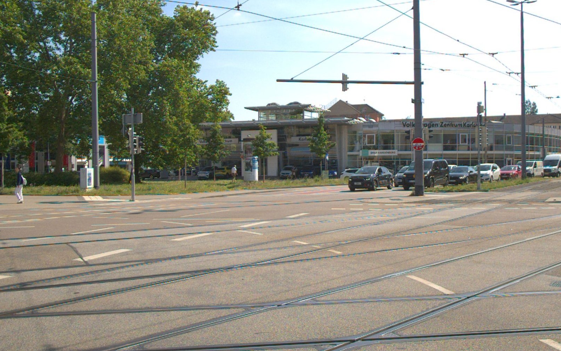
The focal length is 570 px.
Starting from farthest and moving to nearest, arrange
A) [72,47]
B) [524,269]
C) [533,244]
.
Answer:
[72,47]
[533,244]
[524,269]

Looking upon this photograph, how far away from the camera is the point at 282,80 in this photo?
104ft

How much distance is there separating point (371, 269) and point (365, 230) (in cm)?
525

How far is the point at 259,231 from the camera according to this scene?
13.9 metres

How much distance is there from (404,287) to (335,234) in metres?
5.84

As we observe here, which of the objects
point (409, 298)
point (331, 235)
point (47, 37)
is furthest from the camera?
point (47, 37)

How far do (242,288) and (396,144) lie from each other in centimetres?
7157

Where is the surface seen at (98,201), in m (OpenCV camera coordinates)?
(-9.15, 1.25, 28.65)

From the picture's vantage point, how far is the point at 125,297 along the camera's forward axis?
7.00m

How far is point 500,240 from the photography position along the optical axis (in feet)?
37.9

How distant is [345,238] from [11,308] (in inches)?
288

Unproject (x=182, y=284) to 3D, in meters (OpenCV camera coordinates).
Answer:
(-1.35, 1.42, 7.81)

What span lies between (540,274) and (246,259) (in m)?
4.57

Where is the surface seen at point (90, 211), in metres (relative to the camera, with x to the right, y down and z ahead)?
(-7.35, 1.31, 22.11)

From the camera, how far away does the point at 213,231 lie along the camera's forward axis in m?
14.1

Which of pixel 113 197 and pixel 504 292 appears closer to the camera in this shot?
pixel 504 292

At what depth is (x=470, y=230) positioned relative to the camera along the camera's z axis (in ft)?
43.7

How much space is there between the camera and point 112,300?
686 cm

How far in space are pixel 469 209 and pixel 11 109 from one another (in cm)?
3527

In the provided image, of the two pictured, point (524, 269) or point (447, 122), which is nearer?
point (524, 269)

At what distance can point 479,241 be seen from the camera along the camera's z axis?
453 inches

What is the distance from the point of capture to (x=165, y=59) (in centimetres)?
5117
